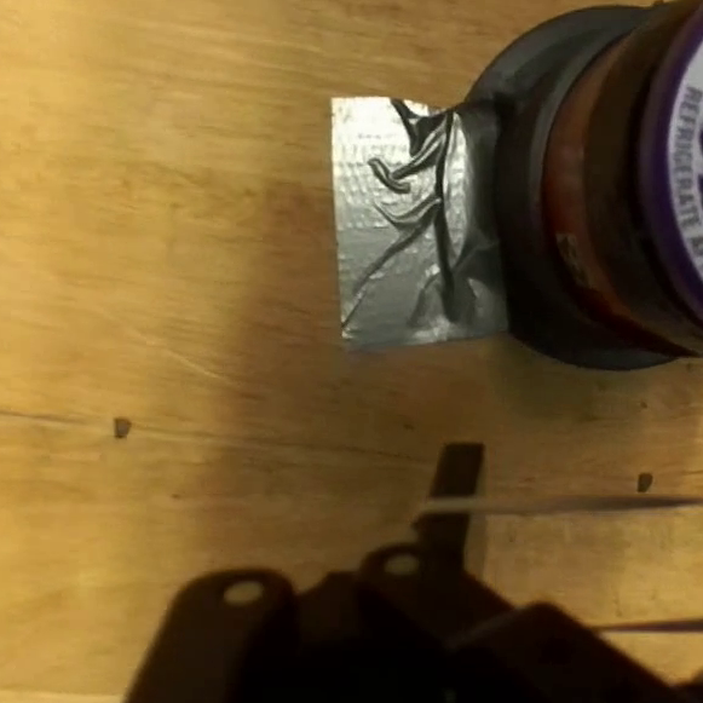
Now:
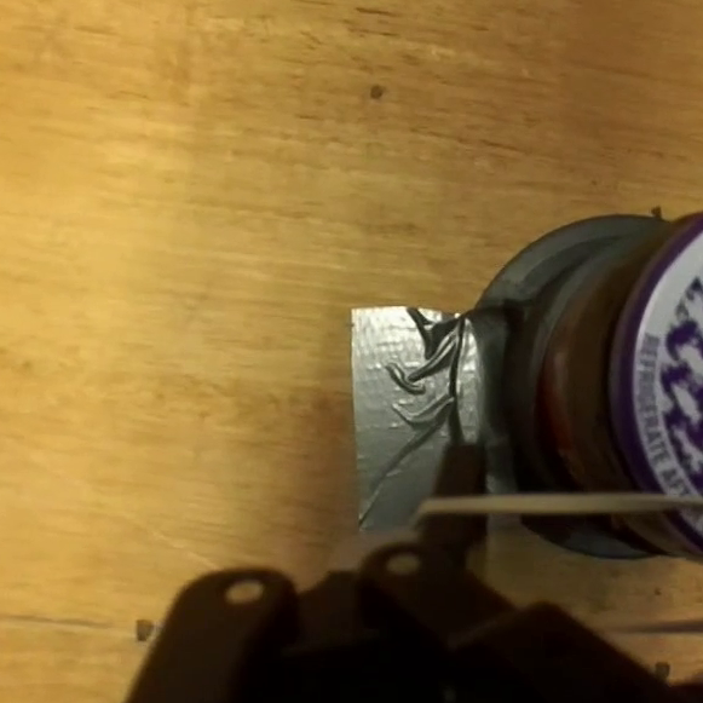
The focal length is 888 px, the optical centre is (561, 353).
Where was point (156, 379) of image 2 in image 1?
[122, 165]
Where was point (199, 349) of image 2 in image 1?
[167, 134]
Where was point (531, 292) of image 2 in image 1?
[525, 84]
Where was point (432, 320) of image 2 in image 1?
[418, 113]
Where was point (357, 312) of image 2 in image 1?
[338, 102]
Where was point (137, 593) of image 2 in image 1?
[113, 390]
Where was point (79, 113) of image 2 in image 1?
out of view
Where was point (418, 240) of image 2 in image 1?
[403, 24]
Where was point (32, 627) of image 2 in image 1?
[4, 421]
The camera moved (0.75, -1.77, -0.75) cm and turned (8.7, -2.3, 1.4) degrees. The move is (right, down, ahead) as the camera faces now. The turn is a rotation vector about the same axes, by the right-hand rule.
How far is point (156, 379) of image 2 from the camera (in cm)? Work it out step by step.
Same point in image 1: (122, 165)
Lens distortion: small
With the camera's turn undone = (122, 165) rotated by (-8.7, 2.3, -1.4) degrees = (171, 315)
Disparity in y = 315 − 379 = -64 px
Pixels from centre = 315 − 353 = -38 px
Depth = (focal length × move down − pixels from centre × move ahead) ÷ disparity = (888 × (-1.77) − (-38) × (-0.75)) ÷ (-64) = (-1571.76 − 28.5) ÷ (-64) = -1600.26 ÷ (-64) = 25.0 cm
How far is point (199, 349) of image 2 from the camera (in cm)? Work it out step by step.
Same point in image 1: (167, 134)
Lens distortion: small
With the camera's turn undone = (167, 134) rotated by (-8.7, 2.3, -1.4) degrees = (214, 284)
Disparity in y = 284 − 349 = -65 px
Pixels from centre = 284 − 353 = -69 px
Depth = (focal length × move down − pixels from centre × move ahead) ÷ disparity = (888 × (-1.77) − (-69) × (-0.75)) ÷ (-65) = (-1571.76 − 51.75) ÷ (-65) = -1623.51 ÷ (-65) = 25.0 cm
